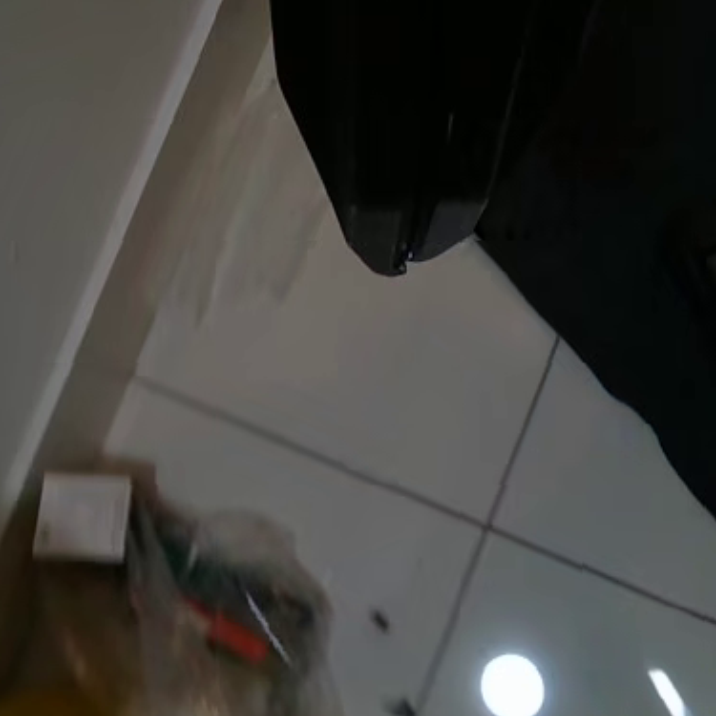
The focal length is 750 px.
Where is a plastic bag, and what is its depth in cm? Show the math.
Location: (199, 648)
Edges: (60, 642), (327, 642)
Apparent span = 327 − 60 = 267 px
Physical span ≈ 22.7 cm
Distance = focal length × physical span / apparent span = 750 × 22.7 / 267 = 63.8 cm
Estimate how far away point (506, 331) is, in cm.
67.2
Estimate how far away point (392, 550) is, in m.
0.670
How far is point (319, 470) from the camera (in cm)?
69.5
